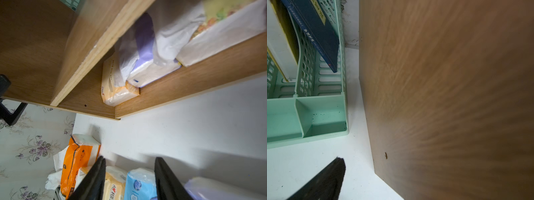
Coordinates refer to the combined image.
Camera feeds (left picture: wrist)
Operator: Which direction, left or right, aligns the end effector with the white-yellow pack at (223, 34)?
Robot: right
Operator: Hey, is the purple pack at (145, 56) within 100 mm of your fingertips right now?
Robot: no
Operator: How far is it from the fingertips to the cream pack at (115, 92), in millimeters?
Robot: 175 mm
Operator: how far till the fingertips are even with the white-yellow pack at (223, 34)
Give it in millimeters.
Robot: 81 mm
